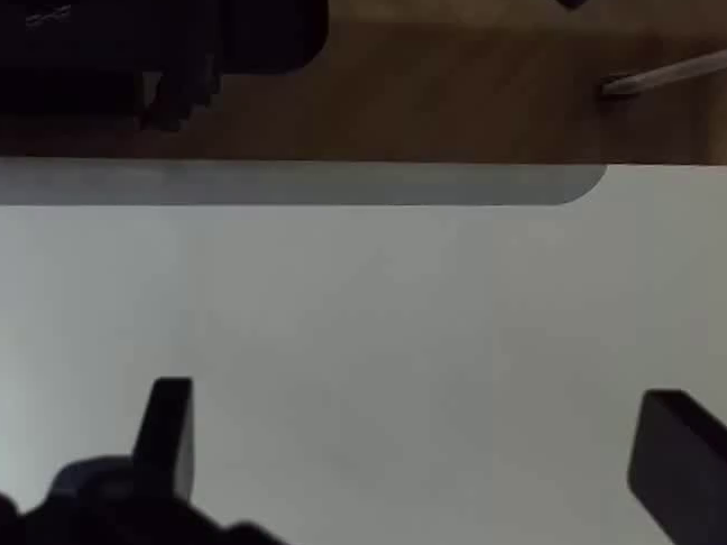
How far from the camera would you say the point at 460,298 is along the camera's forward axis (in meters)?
0.692

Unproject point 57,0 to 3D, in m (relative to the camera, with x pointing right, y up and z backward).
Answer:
(-0.227, 0.202, -0.602)

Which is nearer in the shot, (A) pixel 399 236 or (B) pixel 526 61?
(A) pixel 399 236

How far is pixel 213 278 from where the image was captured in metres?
0.617

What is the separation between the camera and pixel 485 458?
0.717 m

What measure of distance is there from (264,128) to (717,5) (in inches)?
37.08

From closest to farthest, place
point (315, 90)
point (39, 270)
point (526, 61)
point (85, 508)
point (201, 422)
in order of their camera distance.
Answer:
point (85, 508) < point (39, 270) < point (201, 422) < point (315, 90) < point (526, 61)

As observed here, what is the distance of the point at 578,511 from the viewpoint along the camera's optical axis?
759 millimetres

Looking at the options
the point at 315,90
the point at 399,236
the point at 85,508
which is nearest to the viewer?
the point at 85,508

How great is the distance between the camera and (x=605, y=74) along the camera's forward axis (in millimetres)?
1652

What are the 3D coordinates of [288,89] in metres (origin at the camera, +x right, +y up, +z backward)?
(-0.132, 0.315, -1.433)

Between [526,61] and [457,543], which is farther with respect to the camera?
[526,61]

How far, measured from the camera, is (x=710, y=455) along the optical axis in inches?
5.52

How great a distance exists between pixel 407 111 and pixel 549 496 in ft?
3.002

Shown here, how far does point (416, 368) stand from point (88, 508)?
23.08 inches

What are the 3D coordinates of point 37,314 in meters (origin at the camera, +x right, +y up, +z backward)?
(-0.236, -0.030, -0.572)

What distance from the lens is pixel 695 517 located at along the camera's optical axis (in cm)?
14.4

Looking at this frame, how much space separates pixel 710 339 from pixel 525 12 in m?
0.956

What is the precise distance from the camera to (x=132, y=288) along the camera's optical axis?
596mm

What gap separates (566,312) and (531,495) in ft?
0.538

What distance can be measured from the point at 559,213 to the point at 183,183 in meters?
0.316

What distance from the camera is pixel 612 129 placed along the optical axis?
1668 mm

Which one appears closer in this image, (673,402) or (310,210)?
(673,402)
